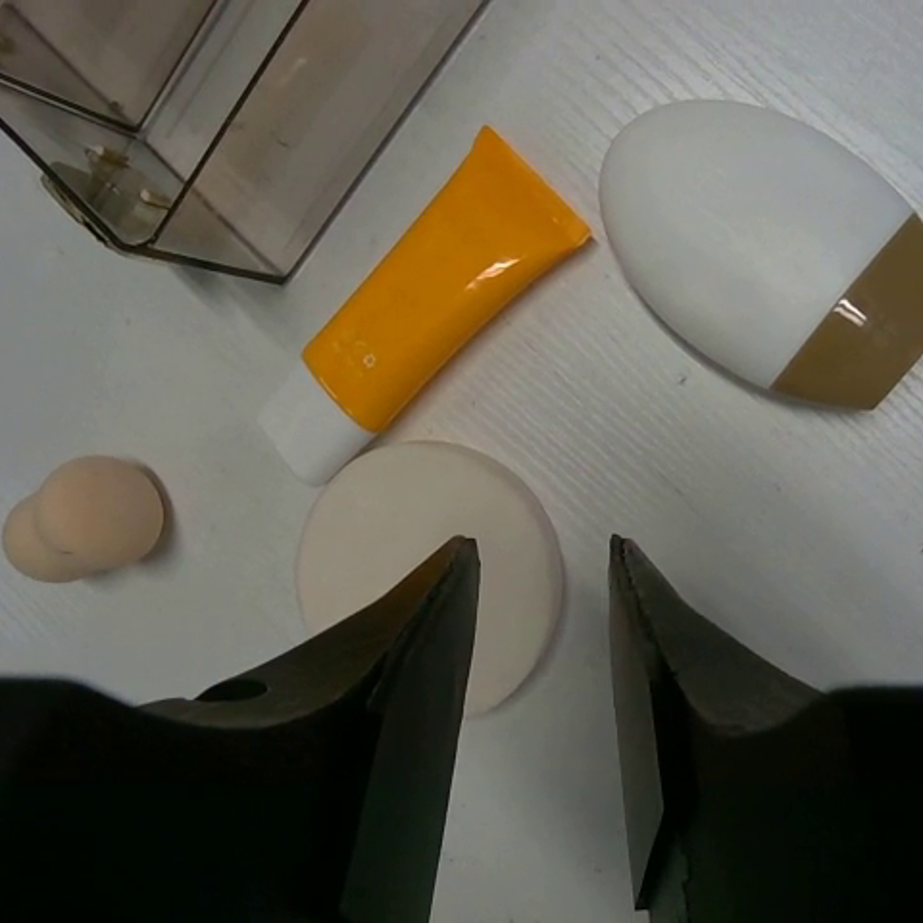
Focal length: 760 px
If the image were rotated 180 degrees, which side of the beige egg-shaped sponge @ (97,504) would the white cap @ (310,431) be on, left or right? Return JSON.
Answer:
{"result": "left"}
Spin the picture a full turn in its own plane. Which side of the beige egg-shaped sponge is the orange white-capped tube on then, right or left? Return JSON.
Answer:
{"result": "right"}
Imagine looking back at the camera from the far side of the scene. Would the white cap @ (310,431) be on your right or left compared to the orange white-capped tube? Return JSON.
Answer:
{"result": "right"}
